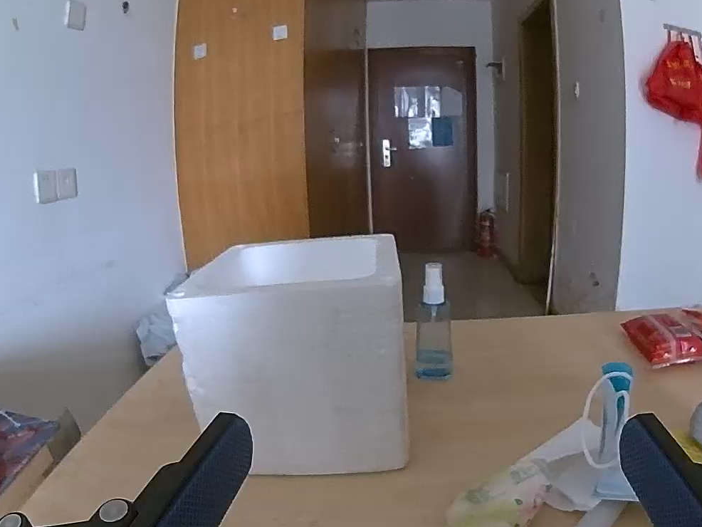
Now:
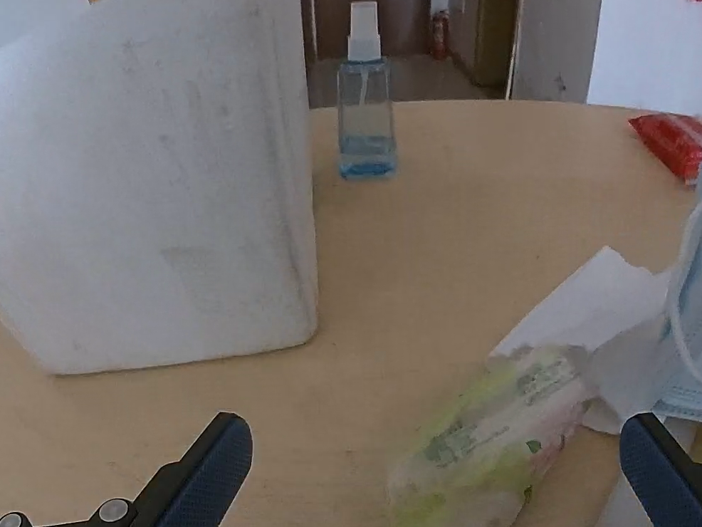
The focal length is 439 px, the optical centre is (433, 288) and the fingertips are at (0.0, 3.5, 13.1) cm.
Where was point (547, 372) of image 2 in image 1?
[525, 470]
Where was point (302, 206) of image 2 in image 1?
[405, 394]
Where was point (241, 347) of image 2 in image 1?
[364, 467]
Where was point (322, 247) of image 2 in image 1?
[407, 419]
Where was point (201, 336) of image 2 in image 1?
[343, 458]
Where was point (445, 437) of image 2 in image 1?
[474, 492]
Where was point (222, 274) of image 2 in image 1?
[364, 424]
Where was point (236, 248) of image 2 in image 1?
[375, 411]
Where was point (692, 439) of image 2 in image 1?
[619, 513]
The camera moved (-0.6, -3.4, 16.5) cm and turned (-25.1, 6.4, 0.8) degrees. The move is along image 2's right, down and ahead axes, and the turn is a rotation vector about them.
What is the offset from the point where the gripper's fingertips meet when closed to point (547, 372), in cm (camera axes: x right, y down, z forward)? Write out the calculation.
Match in image 1: (525, 470)
Lens distortion: too large to triangulate
Depth ≈ 13.6 cm
Right of the camera = (x − centre x) × depth / focal length = (547 − 433) × 13.6 / 439 = 3.5 cm
Down from the camera = (y − centre y) × depth / focal length = (372 − 288) × 13.6 / 439 = 2.6 cm
From the fingertips = (right, down, depth) − fingertips = (3.5, 2.6, 13.6) − (0.0, 3.5, 13.1) = (3.5, -0.9, 0.5) cm
Is that point where the fingertips would close? maybe
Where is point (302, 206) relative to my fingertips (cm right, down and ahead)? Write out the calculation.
Match in image 1: (405, 394)
Lens distortion: too large to triangulate
Depth ≈ 17.8 cm
Right of the camera ≈ -5.5 cm
Down from the camera ≈ -3.5 cm
From the fingertips = (right, down, depth) − fingertips = (-5.5, -3.5, 17.8) − (0.0, 3.5, 13.1) = (-5.5, -7.0, 4.7) cm
Is that point where the fingertips would close? no
